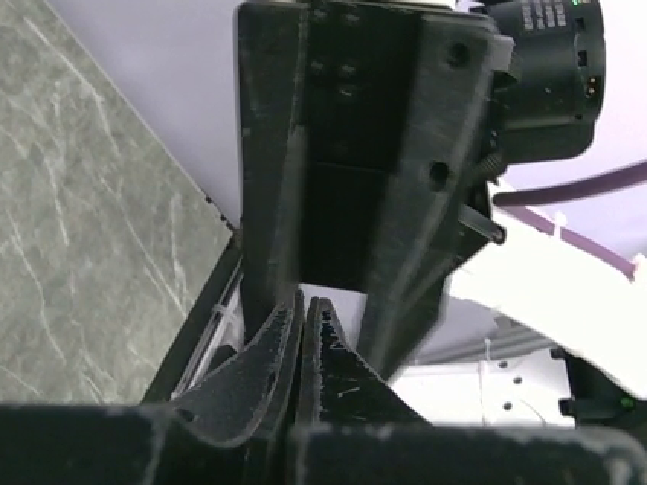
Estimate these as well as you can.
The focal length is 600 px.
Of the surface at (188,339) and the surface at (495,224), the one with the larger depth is the surface at (188,339).
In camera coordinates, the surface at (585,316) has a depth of 36.5 cm.
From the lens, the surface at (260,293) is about 16.6 cm away.
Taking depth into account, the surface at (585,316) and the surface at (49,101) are 49.4 cm apart.
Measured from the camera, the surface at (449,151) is 16.4 cm away.
